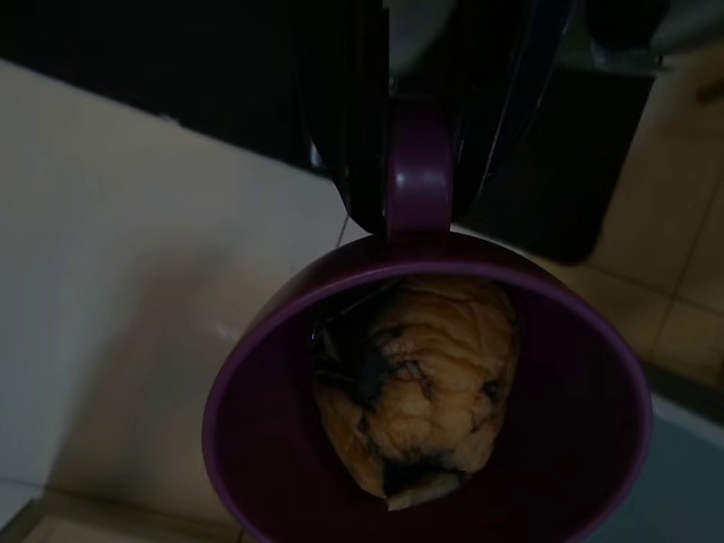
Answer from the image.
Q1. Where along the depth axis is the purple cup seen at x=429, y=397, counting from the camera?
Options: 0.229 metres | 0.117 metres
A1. 0.117 metres

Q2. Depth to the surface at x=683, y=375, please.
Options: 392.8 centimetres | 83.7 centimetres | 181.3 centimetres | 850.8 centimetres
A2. 83.7 centimetres

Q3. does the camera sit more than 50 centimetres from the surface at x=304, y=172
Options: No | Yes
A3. Yes

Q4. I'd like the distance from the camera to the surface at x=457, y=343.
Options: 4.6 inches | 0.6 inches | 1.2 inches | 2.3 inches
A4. 4.6 inches

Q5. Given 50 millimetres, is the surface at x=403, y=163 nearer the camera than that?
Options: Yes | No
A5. No

